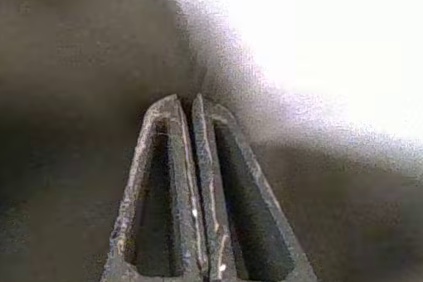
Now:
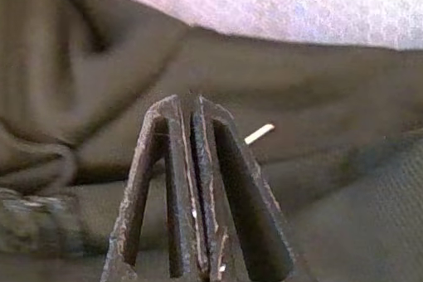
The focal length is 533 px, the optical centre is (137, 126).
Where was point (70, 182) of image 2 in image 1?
out of view
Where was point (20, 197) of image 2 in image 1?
out of view
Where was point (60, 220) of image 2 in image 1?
out of view
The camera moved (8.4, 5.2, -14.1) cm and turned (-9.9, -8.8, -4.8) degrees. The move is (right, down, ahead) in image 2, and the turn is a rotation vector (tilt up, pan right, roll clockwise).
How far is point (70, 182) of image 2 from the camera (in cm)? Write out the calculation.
Match in image 1: out of view, so can't triangulate
Depth ≈ 25.9 cm
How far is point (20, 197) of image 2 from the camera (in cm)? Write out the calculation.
Match in image 1: out of view, so can't triangulate
Depth ≈ 25.6 cm
